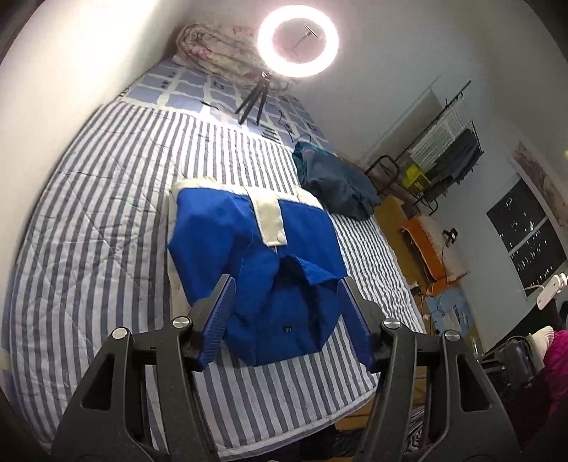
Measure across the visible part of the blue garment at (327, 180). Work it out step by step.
Real size ~ 31.8 cm
Endpoints: (293, 160), (374, 208)
Size in pixels = sqrt((374 - 293)**2 + (208 - 160)**2) = 94 px
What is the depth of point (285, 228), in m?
0.366
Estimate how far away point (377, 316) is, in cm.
7.9
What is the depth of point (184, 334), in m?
0.071
